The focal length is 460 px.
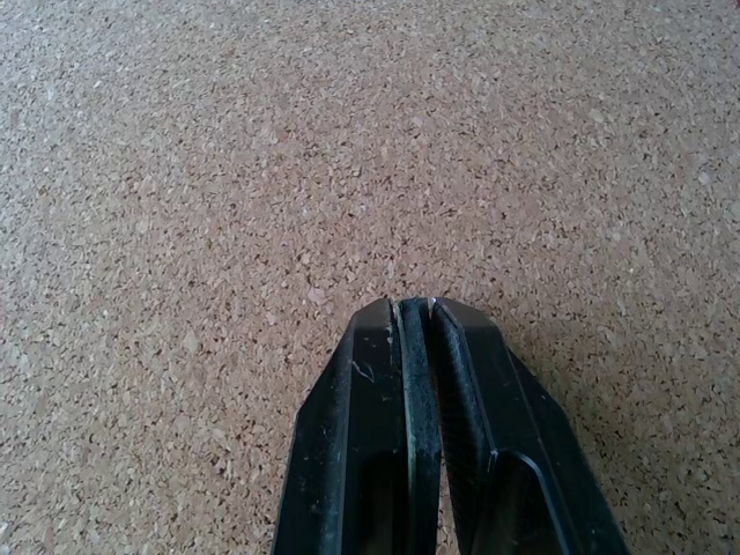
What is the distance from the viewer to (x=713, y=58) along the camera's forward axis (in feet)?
0.41

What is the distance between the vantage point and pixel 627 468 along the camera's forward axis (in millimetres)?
92

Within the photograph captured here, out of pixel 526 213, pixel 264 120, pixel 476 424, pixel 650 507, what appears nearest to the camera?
pixel 476 424

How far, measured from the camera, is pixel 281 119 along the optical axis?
0.14 m

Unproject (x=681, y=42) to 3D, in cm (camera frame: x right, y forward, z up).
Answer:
(8.9, 12.8, 6.8)

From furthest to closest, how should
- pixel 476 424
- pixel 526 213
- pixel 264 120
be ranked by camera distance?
1. pixel 264 120
2. pixel 526 213
3. pixel 476 424

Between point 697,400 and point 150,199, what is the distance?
146mm

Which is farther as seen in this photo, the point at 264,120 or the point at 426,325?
the point at 264,120

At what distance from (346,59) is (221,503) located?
128 millimetres

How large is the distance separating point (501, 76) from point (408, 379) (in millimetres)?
101

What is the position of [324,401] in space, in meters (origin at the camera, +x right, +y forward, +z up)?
(-0.007, 0.069, -0.018)

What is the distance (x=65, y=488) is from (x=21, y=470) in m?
0.01

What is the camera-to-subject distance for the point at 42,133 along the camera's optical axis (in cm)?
14.5

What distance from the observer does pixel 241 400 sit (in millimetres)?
106

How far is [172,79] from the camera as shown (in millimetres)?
147

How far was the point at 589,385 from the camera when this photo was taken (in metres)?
0.10

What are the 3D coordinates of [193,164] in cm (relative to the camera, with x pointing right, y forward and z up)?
(-5.2, 13.3, 3.4)

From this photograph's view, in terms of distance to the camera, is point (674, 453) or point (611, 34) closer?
point (674, 453)

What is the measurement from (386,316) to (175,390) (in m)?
0.06

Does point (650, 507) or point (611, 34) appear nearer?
point (650, 507)

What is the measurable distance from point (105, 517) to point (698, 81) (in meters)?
0.18

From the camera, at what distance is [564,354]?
0.10 m

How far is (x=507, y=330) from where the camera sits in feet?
0.34
